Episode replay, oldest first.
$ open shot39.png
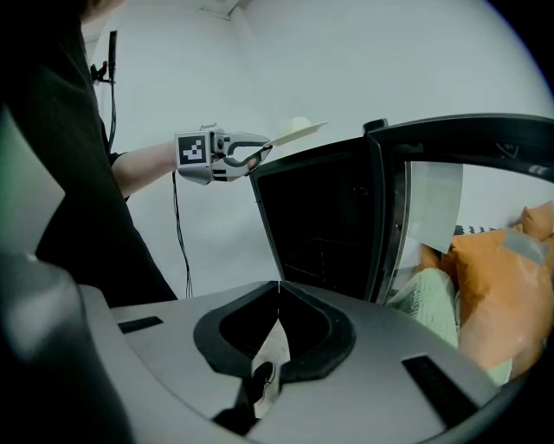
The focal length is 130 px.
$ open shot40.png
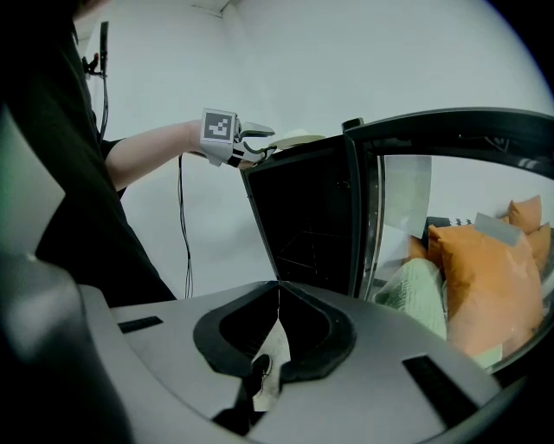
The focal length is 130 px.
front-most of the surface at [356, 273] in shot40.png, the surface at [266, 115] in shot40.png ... the surface at [356, 273] in shot40.png
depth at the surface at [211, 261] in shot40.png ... 68.5 centimetres
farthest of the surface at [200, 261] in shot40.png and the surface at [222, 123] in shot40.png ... the surface at [200, 261] in shot40.png
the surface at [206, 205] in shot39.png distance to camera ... 63.5 centimetres
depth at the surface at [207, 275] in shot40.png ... 67.1 centimetres
